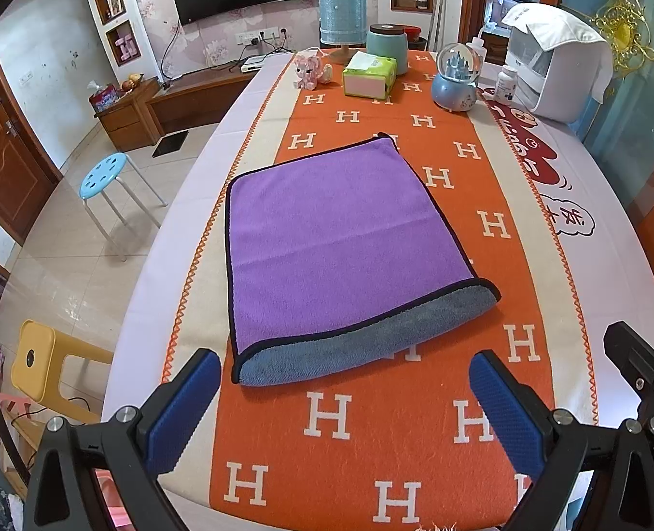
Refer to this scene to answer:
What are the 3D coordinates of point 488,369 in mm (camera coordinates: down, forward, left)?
(37, 90, -57)

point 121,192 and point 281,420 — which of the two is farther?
point 121,192

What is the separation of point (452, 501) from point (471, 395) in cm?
11.7

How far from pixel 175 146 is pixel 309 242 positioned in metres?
2.128

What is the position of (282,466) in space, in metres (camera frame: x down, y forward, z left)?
(0.197, 0.242, 0.047)

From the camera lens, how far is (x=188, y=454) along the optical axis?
0.819 feet

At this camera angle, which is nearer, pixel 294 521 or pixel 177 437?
pixel 177 437

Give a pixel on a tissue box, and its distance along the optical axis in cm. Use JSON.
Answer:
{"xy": [369, 74], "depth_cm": 53.4}

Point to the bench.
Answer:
(61, 360)

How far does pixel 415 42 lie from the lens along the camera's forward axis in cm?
139.6

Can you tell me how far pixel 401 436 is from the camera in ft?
0.816

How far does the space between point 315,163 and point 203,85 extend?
1.917m

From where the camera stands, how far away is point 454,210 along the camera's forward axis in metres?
0.392

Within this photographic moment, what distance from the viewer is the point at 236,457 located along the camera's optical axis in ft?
0.815

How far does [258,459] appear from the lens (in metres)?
0.247

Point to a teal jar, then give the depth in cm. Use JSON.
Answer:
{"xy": [387, 47], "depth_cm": 57.5}

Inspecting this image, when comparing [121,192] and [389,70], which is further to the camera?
[121,192]

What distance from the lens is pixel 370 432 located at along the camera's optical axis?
255mm

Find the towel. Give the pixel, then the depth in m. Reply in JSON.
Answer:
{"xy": [349, 250], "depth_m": 0.364}

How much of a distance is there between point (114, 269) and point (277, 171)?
1.473 metres

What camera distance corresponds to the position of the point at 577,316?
0.284m
